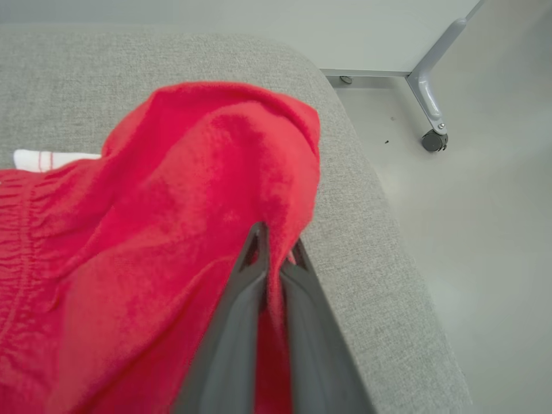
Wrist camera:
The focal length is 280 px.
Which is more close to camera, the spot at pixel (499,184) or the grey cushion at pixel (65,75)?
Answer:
grey cushion at pixel (65,75)
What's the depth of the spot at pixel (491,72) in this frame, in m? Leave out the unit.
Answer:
1.076
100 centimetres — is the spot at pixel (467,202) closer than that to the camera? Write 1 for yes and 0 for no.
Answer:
1
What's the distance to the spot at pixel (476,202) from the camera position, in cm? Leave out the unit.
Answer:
76.5
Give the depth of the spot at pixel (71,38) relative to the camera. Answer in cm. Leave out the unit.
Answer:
16.4
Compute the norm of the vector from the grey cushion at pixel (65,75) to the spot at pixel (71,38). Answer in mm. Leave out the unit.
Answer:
33
